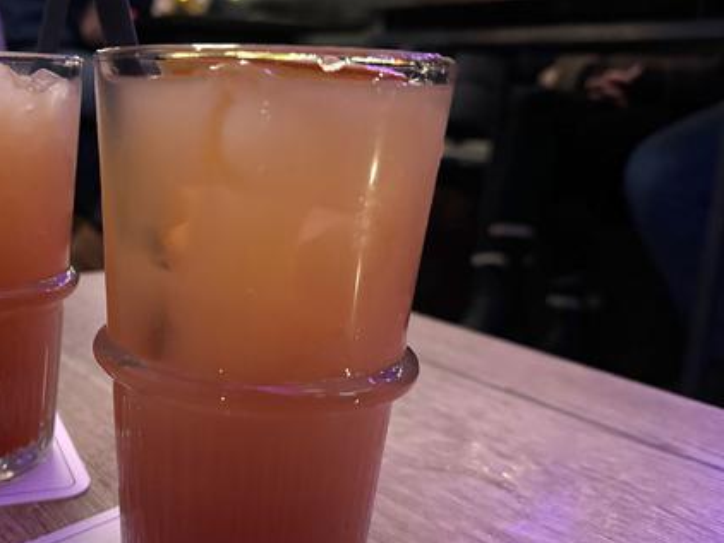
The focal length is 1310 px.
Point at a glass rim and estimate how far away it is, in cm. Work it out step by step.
Pixel: (285, 53)
Opposite edges: (100, 50), (453, 60)
Apparent size = √((453 - 100)² + (60 - 50)²) = 353 px
True size ≈ 9.1 cm
Distance from the camera = focal length × true size / apparent size = 1310 × 9.1 / 353 = 33.8 cm
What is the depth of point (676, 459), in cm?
45.4
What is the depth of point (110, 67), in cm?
35.3
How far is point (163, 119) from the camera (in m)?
0.343
